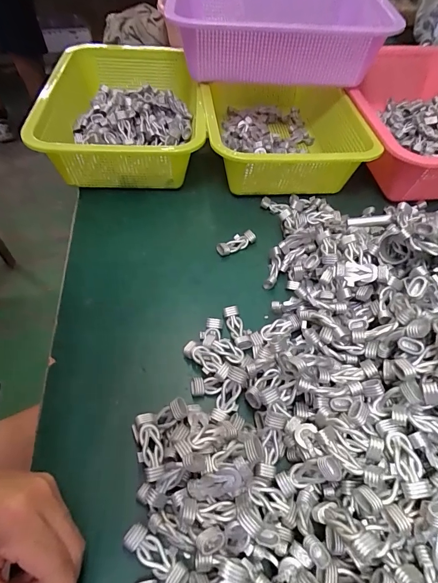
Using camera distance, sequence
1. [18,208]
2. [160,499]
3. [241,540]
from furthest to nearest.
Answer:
1. [18,208]
2. [160,499]
3. [241,540]

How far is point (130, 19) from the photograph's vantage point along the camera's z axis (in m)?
0.646

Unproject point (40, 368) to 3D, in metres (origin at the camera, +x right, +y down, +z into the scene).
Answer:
(-0.497, 0.215, 1.003)

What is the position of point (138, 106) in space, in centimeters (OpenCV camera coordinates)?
(-9.6, -22.1, 42.9)

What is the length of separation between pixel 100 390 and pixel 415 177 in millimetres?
393

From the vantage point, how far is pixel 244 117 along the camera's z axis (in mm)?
515

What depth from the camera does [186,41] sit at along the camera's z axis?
0.412m

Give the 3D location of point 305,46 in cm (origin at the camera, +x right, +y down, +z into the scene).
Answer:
(9.9, -28.1, 41.1)

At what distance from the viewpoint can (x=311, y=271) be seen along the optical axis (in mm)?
346

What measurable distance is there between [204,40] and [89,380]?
0.385 metres

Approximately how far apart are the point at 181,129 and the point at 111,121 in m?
0.083

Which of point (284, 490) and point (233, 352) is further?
point (233, 352)

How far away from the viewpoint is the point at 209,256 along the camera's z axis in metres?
0.381

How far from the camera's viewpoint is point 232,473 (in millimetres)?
226

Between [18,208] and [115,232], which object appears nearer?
[115,232]

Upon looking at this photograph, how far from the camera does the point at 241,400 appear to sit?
0.282m

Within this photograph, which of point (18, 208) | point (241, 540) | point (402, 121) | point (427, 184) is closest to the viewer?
point (241, 540)

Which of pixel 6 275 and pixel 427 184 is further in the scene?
pixel 6 275

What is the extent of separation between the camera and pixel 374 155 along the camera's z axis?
39.1 cm

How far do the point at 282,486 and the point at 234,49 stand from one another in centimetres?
45.4

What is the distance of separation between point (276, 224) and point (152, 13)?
1.641 ft

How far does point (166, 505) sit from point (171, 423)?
0.171 feet

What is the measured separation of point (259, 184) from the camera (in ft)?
1.433
